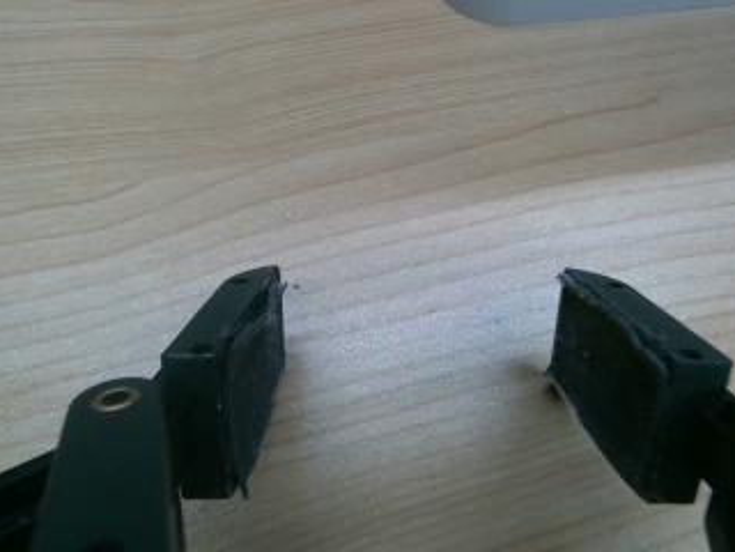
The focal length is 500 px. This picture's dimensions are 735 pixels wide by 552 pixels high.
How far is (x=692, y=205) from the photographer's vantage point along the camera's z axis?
0.135m

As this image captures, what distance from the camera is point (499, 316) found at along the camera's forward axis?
0.383 feet

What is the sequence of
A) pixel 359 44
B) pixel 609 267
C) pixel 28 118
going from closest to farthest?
pixel 609 267 → pixel 28 118 → pixel 359 44

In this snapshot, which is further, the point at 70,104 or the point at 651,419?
the point at 70,104

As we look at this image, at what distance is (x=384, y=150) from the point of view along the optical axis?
0.142 meters

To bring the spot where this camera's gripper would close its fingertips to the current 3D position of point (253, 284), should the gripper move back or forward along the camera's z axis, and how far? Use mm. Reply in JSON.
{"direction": "back", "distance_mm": 27}

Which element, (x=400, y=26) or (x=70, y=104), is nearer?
(x=70, y=104)

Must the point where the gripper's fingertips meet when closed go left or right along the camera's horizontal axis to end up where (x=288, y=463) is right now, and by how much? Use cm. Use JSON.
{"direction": "left", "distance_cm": 2.6}

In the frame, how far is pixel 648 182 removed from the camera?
5.46 inches

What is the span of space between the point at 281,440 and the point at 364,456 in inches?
0.67

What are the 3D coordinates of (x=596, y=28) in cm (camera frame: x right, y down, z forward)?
(8.1, -8.8, 17.5)

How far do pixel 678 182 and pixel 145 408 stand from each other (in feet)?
0.476

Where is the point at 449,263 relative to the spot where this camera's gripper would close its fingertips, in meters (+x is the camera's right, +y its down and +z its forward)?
(0.009, -0.011, 0.010)

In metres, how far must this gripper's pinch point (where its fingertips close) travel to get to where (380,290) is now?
0.010

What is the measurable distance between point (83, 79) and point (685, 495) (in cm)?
18.1

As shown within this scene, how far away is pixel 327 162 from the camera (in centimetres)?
13.9

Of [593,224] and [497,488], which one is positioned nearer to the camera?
[497,488]

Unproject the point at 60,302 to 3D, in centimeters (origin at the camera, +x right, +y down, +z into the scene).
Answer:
(-7.1, 0.6, 11.5)

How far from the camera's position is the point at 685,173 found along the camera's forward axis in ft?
0.463

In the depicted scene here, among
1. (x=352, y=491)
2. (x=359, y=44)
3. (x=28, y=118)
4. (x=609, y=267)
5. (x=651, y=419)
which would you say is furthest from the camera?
(x=359, y=44)

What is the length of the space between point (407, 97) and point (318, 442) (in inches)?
4.16

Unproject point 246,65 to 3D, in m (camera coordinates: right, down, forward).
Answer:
(-0.038, -0.067, 0.159)

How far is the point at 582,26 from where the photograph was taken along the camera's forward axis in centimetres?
17.5

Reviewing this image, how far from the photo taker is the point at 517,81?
159 mm

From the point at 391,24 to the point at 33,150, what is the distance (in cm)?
11.9

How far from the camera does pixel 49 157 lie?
0.137 metres

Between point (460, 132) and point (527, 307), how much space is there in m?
0.058
